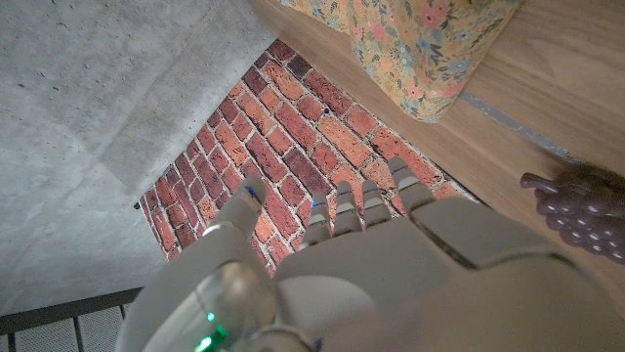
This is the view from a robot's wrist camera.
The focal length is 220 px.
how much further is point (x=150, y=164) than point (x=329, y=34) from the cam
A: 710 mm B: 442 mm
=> B
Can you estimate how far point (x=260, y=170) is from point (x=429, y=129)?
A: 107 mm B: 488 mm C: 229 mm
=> B
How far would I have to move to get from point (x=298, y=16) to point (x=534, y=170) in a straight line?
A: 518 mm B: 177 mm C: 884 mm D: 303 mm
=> A
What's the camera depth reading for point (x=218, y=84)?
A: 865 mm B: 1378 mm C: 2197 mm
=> A
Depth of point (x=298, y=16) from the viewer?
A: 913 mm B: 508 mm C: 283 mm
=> B
